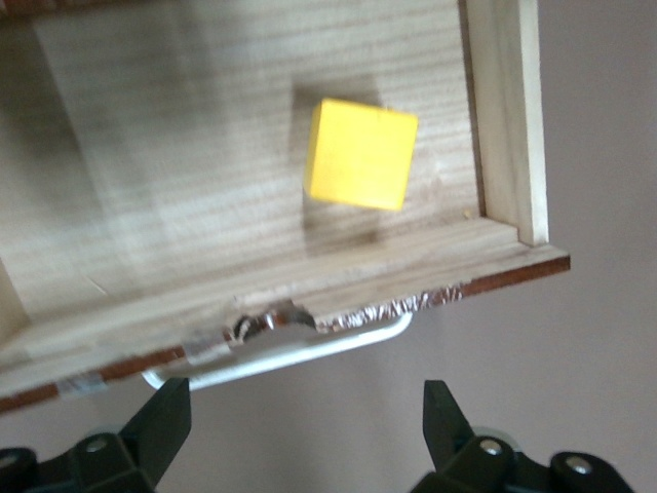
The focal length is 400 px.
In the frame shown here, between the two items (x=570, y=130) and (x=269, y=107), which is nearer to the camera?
(x=269, y=107)

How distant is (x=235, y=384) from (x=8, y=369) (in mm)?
210

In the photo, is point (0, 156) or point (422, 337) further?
point (422, 337)

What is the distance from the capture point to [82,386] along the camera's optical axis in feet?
0.626

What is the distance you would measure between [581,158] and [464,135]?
0.715 feet

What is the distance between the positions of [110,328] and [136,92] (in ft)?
0.439

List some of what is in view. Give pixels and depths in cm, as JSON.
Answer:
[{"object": "block", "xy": [361, 154], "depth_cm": 20.0}, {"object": "handle", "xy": [297, 346], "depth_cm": 24.3}]

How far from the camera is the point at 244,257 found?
25.4 cm

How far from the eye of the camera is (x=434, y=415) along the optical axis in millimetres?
134

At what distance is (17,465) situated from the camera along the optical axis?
9.5 cm

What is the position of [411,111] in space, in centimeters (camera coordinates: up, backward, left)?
(8.7, -24.7, -4.9)

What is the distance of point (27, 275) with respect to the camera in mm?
239

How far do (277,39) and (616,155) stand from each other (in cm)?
36.4

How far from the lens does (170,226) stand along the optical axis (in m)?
0.243

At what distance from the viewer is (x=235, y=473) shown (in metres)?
0.410

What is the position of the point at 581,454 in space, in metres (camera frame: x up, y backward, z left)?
(-0.051, -0.099, -0.063)

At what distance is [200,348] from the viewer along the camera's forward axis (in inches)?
7.63

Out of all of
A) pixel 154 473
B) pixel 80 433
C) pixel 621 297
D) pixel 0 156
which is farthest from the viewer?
pixel 621 297
